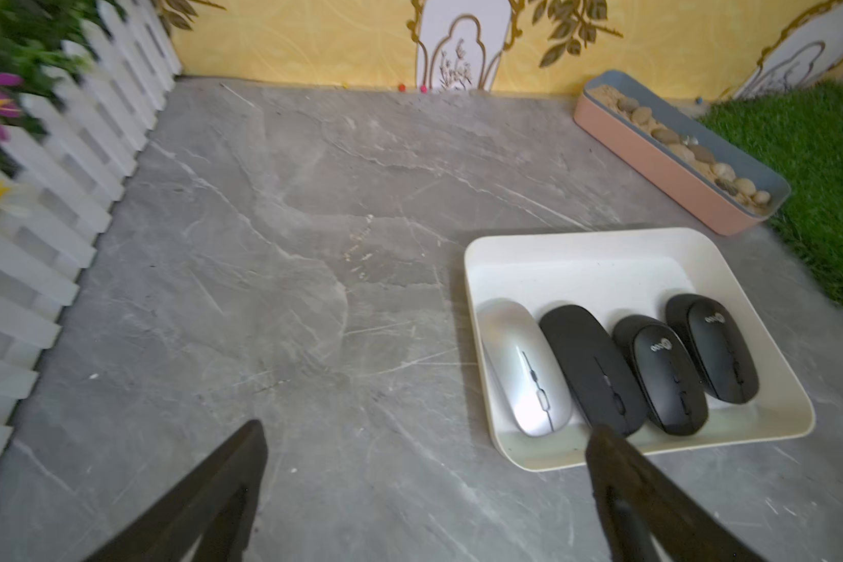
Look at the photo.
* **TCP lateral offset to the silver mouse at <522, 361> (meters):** 0.090 to the right
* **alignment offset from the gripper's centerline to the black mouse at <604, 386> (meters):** 0.158 to the right / 0.143 down
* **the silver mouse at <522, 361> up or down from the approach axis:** down
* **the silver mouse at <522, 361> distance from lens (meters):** 0.298
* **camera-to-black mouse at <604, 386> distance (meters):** 0.293
